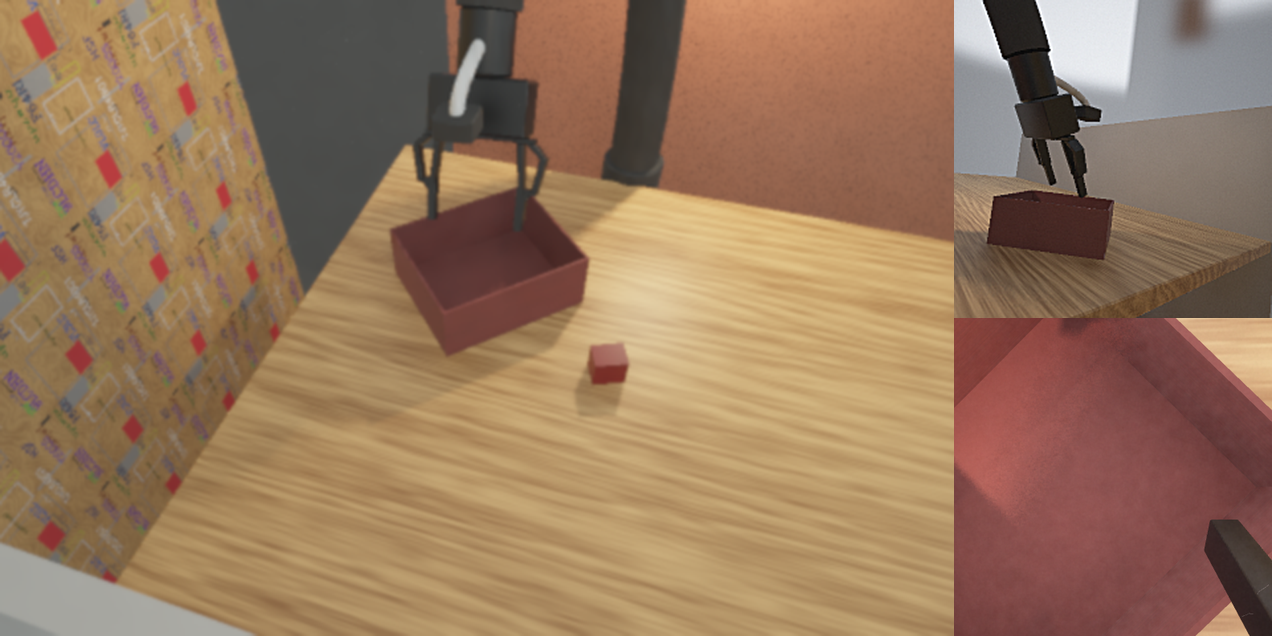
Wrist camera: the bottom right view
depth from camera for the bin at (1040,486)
222 millimetres.

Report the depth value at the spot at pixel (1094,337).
226 millimetres.

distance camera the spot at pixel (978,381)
219 millimetres.

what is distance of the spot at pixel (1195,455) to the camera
227 millimetres.

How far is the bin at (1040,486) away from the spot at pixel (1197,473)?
89 millimetres.

